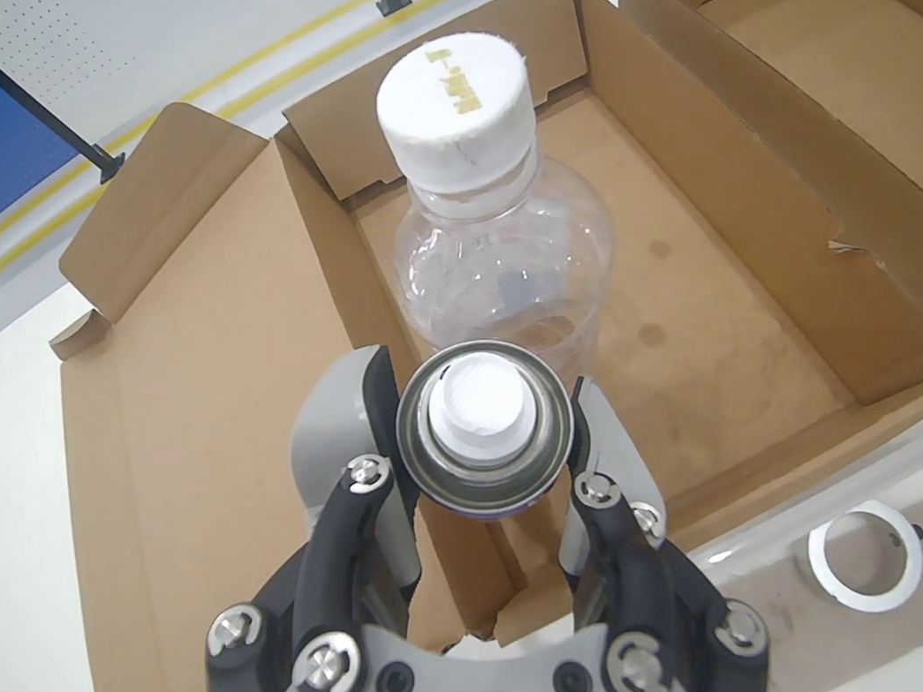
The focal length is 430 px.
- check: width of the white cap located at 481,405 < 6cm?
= yes
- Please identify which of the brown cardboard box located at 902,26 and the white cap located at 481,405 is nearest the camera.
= white cap
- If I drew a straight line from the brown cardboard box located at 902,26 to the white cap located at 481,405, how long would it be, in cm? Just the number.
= 44.1
